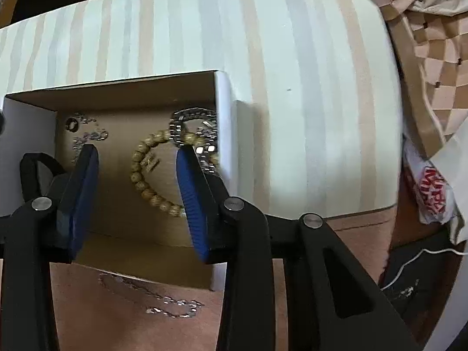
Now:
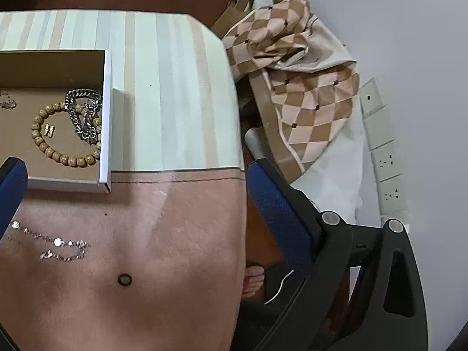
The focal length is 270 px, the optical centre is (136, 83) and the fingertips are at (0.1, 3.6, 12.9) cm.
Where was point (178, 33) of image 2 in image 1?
out of view
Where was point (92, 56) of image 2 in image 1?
[198, 77]
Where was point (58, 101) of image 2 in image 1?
[161, 129]
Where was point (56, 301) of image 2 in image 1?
out of view
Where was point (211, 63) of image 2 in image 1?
[368, 43]
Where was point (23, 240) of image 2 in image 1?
[130, 296]
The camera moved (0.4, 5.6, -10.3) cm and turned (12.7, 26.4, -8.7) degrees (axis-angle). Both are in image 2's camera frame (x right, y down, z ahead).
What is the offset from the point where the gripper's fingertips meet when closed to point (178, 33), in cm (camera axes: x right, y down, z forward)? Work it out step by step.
In image 1: out of view, so can't triangulate
Estimated depth: about 33.7 cm
Right of the camera: about 5.3 cm
Down from the camera: about -6.4 cm
Offset = (right, down, depth) - fingertips = (5.3, -6.4, 33.7) - (0.1, 3.6, 12.9) = (5.2, -10.0, 20.8) cm
Would closing now pinch that exact spot? no
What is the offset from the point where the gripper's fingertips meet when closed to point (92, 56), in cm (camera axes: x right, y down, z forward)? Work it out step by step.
In image 1: (198, 77)
Lens distortion: small
Corrected for the turn = (198, 77) rotated by (-12.7, -26.4, 8.7) degrees = (67, 138)
Disparity in y = 138 - 56 = 82 px
Pixels from centre = 138 - 83 = 55 px
Depth = (focal length * move down - pixels from centre * move ahead) / disparity = (270 * 5.6 - 55 * (-10.3)) / 82 = (1512 - (-566.5)) / 82 = 2078.5 / 82 = 25.3 cm
Right of the camera: about -4.2 cm
Down from the camera: about -2.7 cm
Offset = (right, down, depth) - fingertips = (-4.2, -2.7, 25.3) - (0.1, 3.6, 12.9) = (-4.3, -6.3, 12.4) cm
Would closing now pinch that exact spot? no
